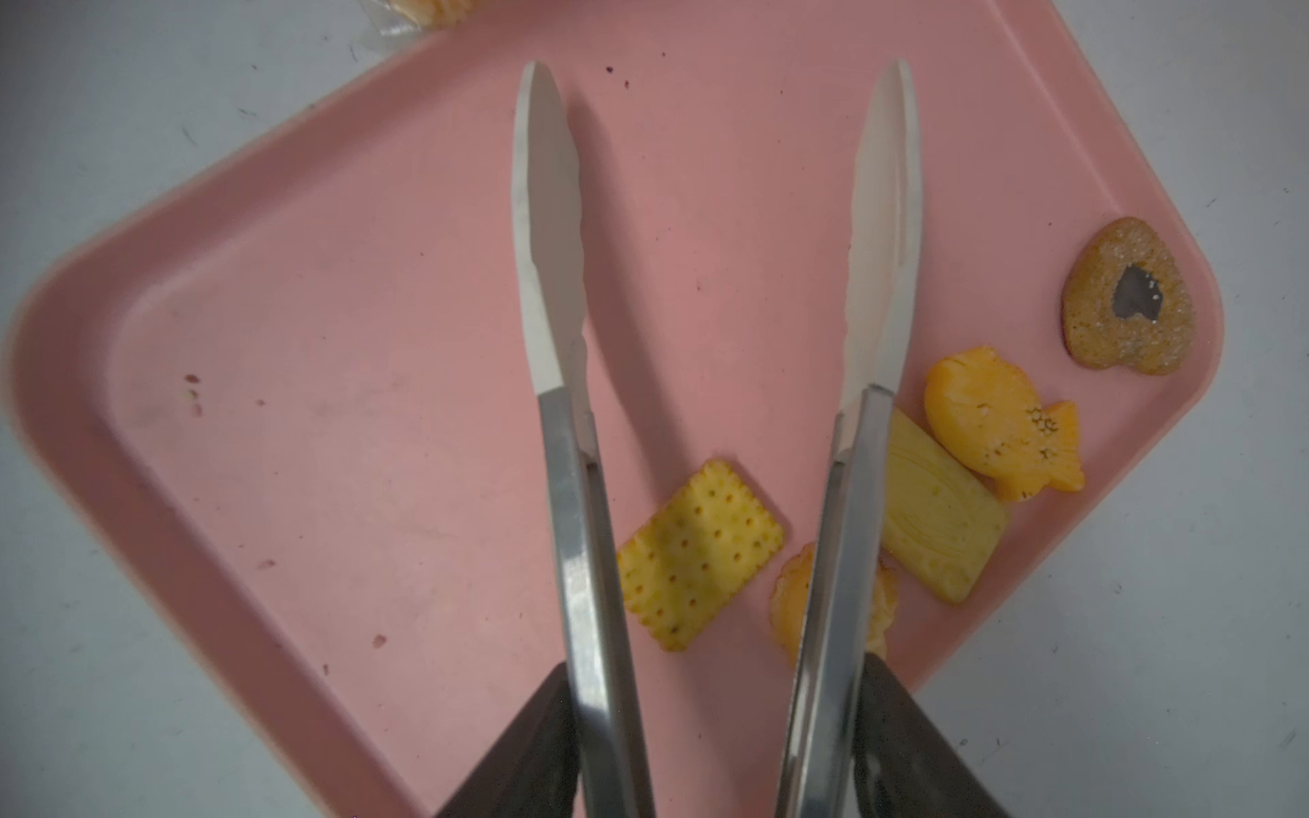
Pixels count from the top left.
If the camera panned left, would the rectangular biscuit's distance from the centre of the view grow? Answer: yes
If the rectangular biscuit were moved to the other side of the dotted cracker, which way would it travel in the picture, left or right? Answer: left
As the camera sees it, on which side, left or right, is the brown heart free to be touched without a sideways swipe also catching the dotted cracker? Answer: right
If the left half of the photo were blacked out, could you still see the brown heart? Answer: yes
